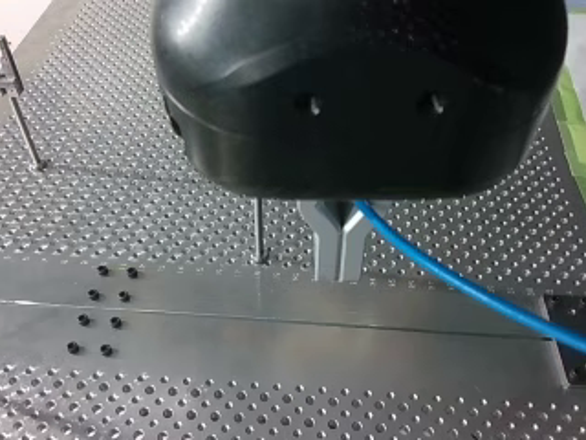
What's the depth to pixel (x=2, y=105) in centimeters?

76.5 cm.

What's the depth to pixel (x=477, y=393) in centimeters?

48.8 cm.

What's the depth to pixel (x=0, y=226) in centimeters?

61.3 cm.

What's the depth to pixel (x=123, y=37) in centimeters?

89.6 cm.

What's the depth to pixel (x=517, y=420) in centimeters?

47.0 cm.

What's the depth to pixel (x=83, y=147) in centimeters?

70.9 cm.

